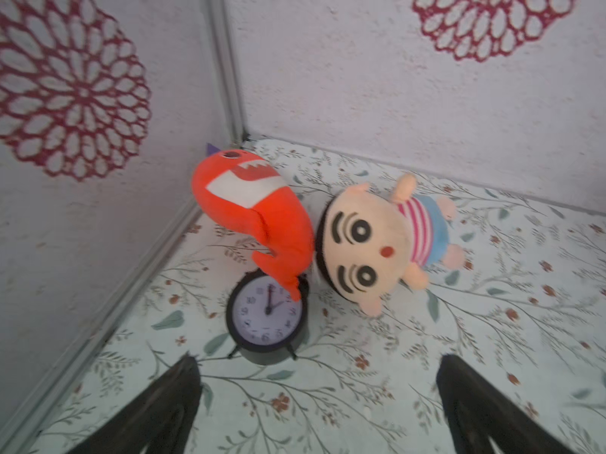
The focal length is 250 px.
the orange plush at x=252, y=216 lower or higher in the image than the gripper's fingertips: higher
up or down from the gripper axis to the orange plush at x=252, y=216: down
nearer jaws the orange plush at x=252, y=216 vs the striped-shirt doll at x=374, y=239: striped-shirt doll
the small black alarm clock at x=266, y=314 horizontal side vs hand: left
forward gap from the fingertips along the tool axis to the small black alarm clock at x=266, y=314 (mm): 127
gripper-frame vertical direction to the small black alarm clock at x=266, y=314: down
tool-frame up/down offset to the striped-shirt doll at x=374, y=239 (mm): down: 36
